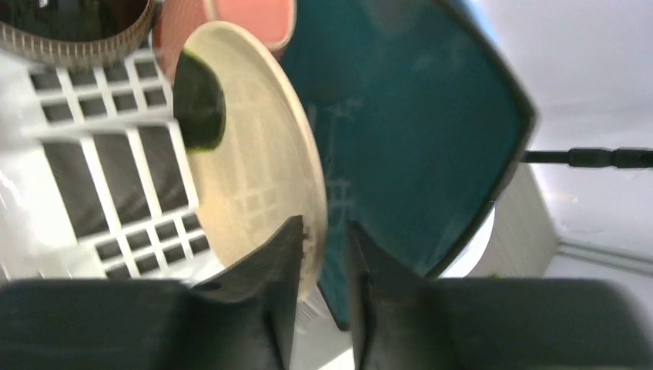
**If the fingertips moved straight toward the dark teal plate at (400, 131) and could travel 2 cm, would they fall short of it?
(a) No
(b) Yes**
(b)

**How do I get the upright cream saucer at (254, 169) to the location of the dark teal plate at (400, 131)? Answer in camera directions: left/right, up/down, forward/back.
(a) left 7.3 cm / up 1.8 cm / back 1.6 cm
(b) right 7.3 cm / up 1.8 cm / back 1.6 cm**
(b)

